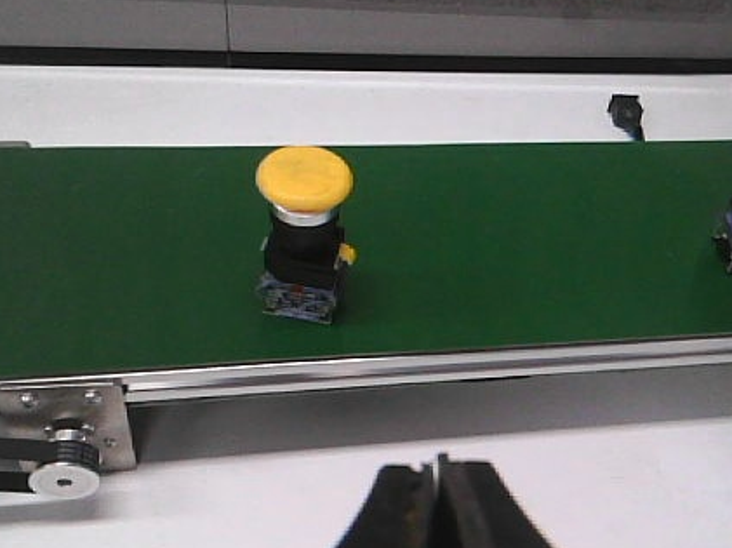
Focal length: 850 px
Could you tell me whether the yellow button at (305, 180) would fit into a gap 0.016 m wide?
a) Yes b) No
b)
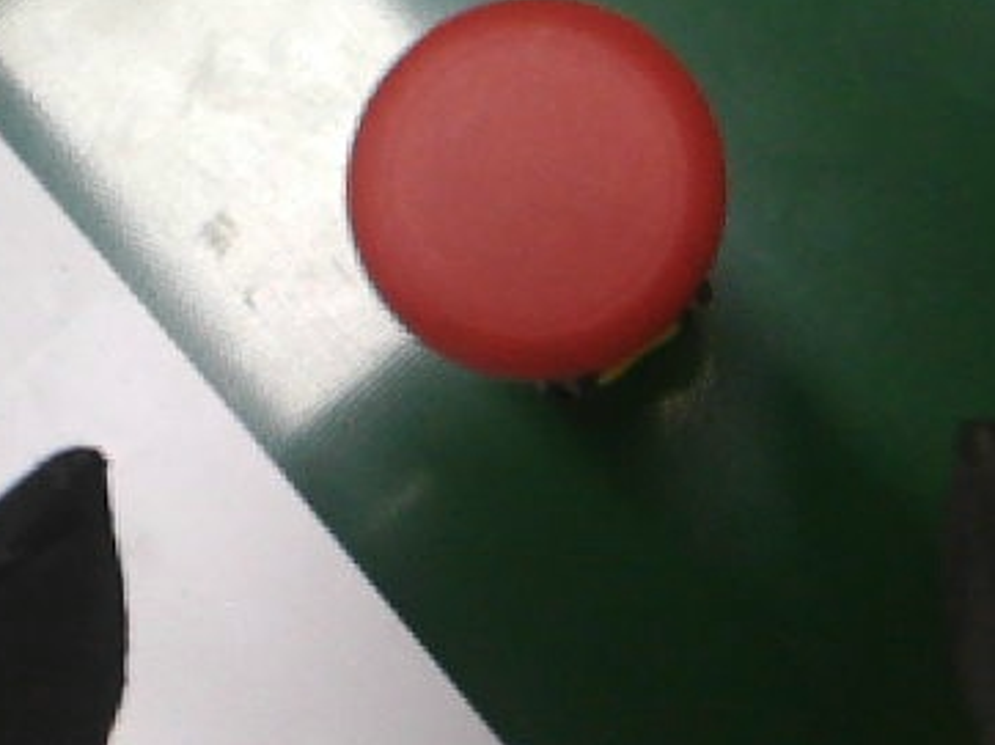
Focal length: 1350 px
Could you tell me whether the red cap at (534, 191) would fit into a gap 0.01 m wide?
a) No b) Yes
a)
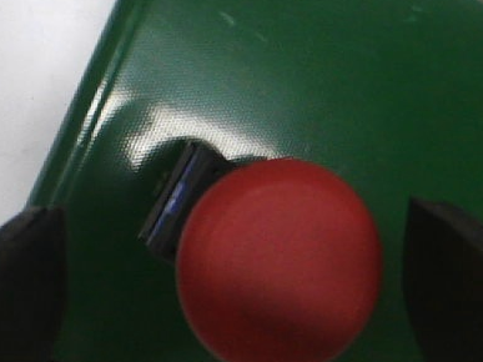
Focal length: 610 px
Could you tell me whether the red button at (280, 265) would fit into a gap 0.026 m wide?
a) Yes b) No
b)
